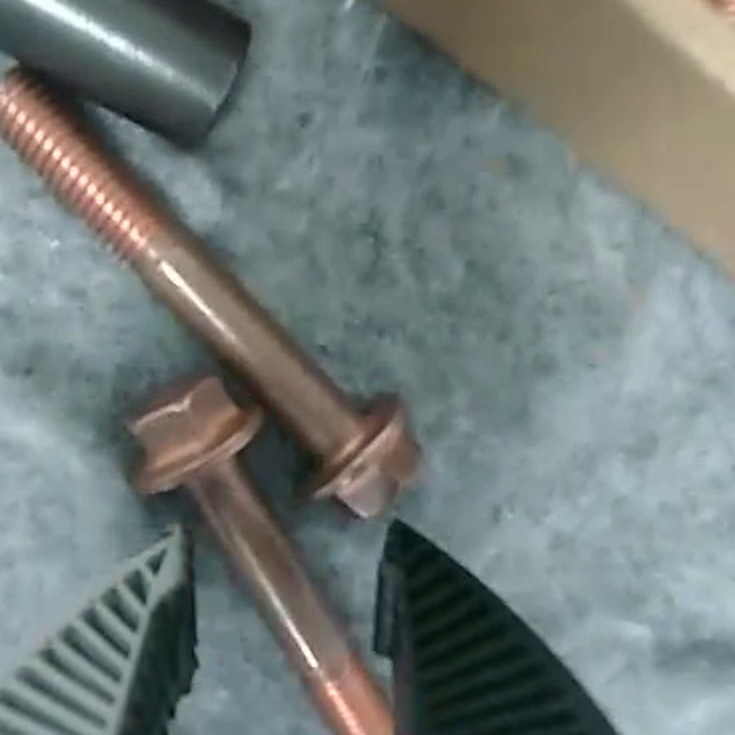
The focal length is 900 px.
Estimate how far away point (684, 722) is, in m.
0.146
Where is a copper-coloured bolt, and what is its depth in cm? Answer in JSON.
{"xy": [370, 454], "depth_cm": 12.5}
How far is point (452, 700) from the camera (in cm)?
9.4
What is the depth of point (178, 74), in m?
0.111
